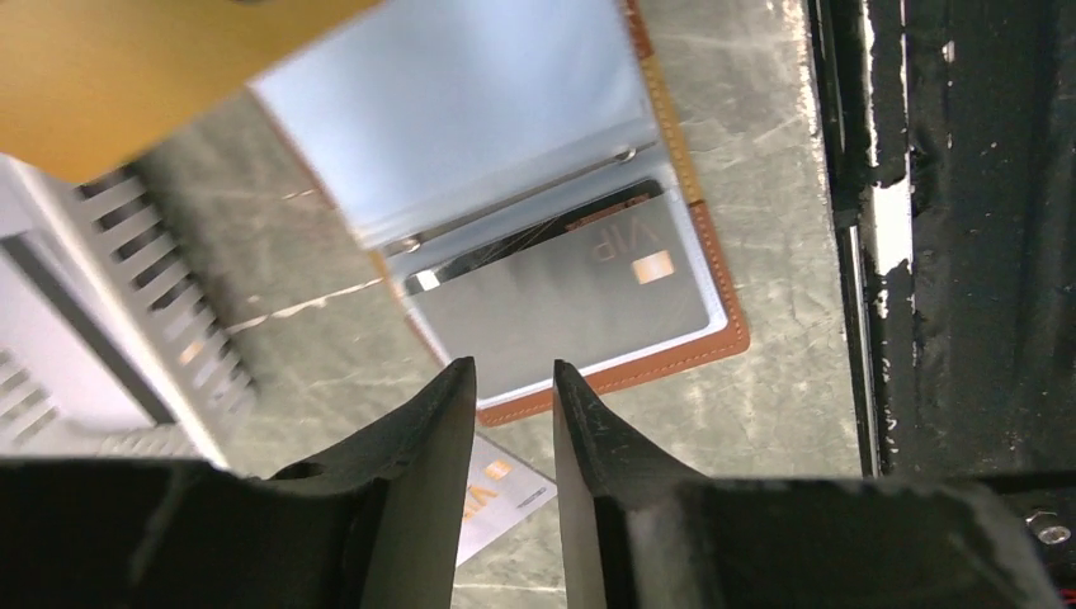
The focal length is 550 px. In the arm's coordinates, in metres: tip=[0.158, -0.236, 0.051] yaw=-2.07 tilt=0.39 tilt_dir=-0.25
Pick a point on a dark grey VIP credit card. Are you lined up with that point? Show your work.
Dark grey VIP credit card: at (588, 297)
Where the gripper would land: (532, 297)
Offset right in the picture ≈ 0.018 m
Offset up in the picture ≈ 0.000 m
Picture right, in the arm's axes = (cos(yaw), sin(yaw)) = (cos(-2.07), sin(-2.07)) = (-0.479, -0.878)
Picture up, in the arm's axes = (-sin(yaw), cos(yaw)) = (0.878, -0.479)
Move = offset right × picture right + offset up × picture up = 0.018 × (-0.479, -0.878) + 0.000 × (0.878, -0.479) = (-0.009, -0.016) m
Target = tip + move = (0.158, -0.236) + (-0.009, -0.016) = (0.149, -0.252) m
Distance to move = √((-0.009)² + (-0.016)²) = 0.018 m
Lined up (within 0.02 m)? 0.018 < 0.02, so yes
